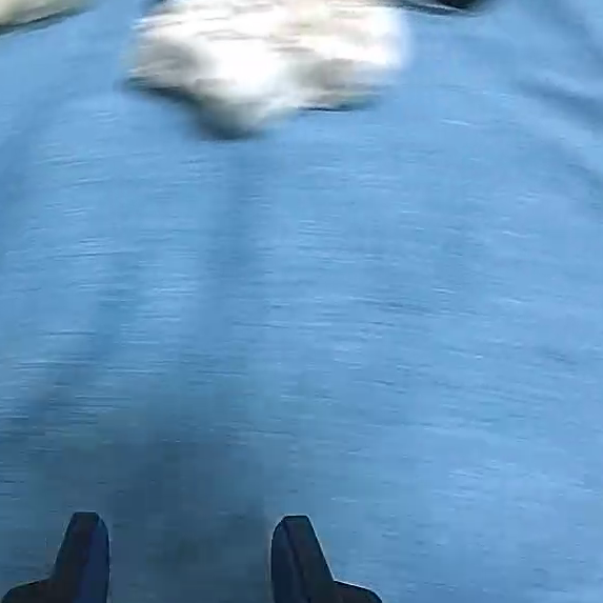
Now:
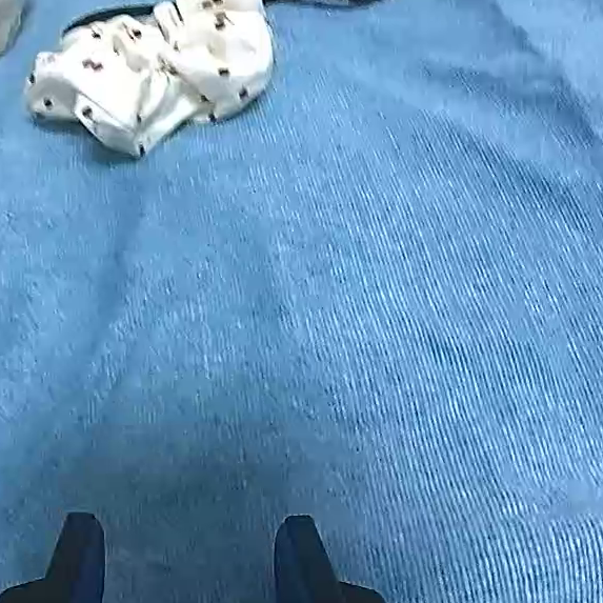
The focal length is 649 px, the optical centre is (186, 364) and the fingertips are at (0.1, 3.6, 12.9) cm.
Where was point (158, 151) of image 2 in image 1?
[272, 131]
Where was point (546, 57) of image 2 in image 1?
out of view
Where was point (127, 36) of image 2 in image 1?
[235, 12]
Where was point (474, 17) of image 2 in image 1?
[570, 42]
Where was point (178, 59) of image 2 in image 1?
[297, 42]
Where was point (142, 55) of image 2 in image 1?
[254, 33]
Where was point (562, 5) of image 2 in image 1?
out of view
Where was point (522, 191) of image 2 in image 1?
out of view
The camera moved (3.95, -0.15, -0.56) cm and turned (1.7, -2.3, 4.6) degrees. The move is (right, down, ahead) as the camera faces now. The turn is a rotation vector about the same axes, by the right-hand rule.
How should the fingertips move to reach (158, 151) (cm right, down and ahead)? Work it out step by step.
Same point in image 1: (272, 131)
Lens distortion: significant, but it mostly cancels in the depth
With the camera's turn undone = (272, 131) rotated by (-1.7, 2.3, -4.6) degrees = (279, 144)
Parallax in x = 279 − 158 = 121 px
Pixels from centre = 279 − 186 = 93 px
Depth = (focal length × move right − pixels from centre × move ahead) / parallax = (649 × 3.95 − 93 × (-0.56)) / 121 = (2563.55 − (-52.08)) / 121 = 2615.63 / 121 = 21.6 cm
Right of the camera ≈ -1.0 cm
Down from the camera ≈ -7.4 cm
From the fingertips = (right, down, depth) − fingertips = (-1.0, -7.4, 21.6) − (0.1, 3.6, 12.9) = (-1.1, -11.0, 8.7) cm
Would the fingertips close on that exact spot? no
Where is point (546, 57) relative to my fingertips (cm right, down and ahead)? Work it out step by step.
Same point in image 1: out of view, so can't triangulate
Estimated depth ≈ 17.9 cm
Right of the camera ≈ 12.4 cm
Down from the camera ≈ -10.5 cm
From the fingertips = (right, down, depth) − fingertips = (12.4, -10.5, 17.9) − (0.1, 3.6, 12.9) = (12.3, -14.1, 5.0) cm
Would the fingertips close on that exact spot? no
